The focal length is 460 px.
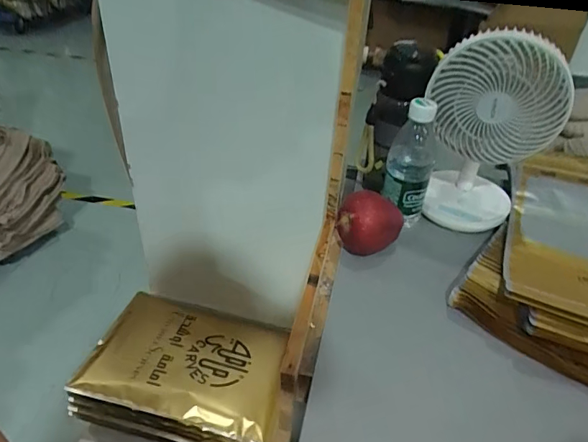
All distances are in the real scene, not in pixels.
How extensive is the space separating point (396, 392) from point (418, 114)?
32.3 centimetres

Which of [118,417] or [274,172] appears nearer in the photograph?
[118,417]

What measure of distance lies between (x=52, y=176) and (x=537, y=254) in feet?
4.552

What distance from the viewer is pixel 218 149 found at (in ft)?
2.357

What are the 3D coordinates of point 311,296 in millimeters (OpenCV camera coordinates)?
(21, 89, 537)

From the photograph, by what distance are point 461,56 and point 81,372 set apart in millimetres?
729

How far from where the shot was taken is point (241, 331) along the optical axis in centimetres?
84.6

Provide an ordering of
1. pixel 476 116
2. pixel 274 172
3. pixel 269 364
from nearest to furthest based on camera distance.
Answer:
pixel 476 116 < pixel 269 364 < pixel 274 172

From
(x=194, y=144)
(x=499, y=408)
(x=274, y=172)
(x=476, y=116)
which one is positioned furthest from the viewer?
(x=274, y=172)

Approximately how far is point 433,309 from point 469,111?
0.248 meters

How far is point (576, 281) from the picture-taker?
52.5 cm

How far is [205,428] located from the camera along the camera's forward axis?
2.309ft

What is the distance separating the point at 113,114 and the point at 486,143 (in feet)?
1.815

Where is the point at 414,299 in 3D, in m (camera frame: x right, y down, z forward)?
(0.140, 0.092, 0.533)

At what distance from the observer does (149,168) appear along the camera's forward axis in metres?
0.813

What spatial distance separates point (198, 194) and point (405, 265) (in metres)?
0.458

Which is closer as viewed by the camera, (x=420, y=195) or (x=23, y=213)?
(x=420, y=195)

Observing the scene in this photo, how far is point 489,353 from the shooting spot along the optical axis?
0.487 meters

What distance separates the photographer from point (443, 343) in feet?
1.635

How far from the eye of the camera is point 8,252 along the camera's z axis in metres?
1.361

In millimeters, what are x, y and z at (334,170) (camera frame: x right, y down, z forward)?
(54, -67, 613)

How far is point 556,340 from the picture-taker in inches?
17.87
